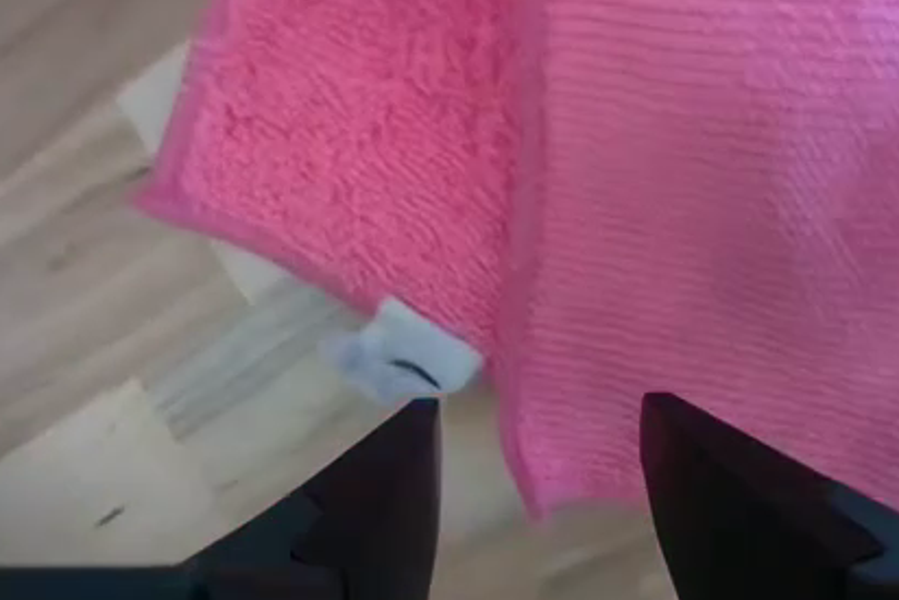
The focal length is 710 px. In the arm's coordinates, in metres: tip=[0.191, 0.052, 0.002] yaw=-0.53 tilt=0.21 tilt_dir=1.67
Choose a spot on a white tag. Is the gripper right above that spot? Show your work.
White tag: at (406, 350)
Spot straight below the gripper: (539, 402)
Gap right in the image ≈ -0.024 m
Gap up in the image ≈ 0.007 m
Image right, in the arm's axes = (cos(yaw), sin(yaw)) = (cos(-0.53), sin(-0.53)) = (0.863, -0.506)
Image up, in the arm's axes = (-sin(yaw), cos(yaw)) = (0.506, 0.863)
Move = gap right × image right + gap up × image up = -0.024 × (0.863, -0.506) + 0.007 × (0.506, 0.863) = (-0.017, 0.018) m
New position = tip + move = (0.191, 0.052) + (-0.017, 0.018) = (0.174, 0.070) m
Distance to move = √((-0.017)² + 0.018²) = 0.025 m
Lined up (within 0.02 m)? 0.025 ≥ 0.02, so no
